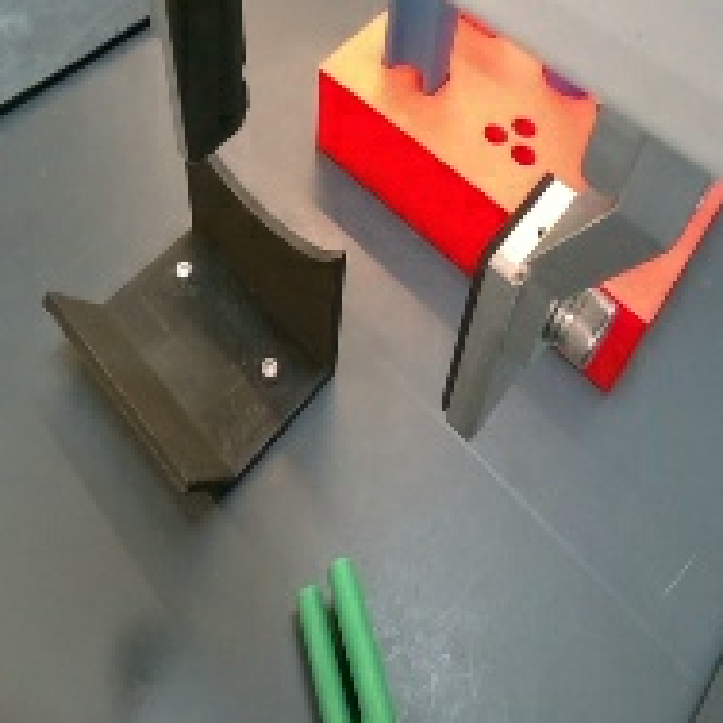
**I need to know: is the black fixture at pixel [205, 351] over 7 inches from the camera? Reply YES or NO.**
YES.

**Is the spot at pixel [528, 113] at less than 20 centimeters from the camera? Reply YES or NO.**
NO.

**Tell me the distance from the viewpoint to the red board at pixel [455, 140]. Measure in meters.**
Somewhere near 0.37 meters.

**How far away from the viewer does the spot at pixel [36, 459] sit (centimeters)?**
Somewhere near 30 centimeters.

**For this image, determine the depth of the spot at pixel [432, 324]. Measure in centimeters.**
37 centimeters or so.

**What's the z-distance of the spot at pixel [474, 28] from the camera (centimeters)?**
Around 42 centimeters.

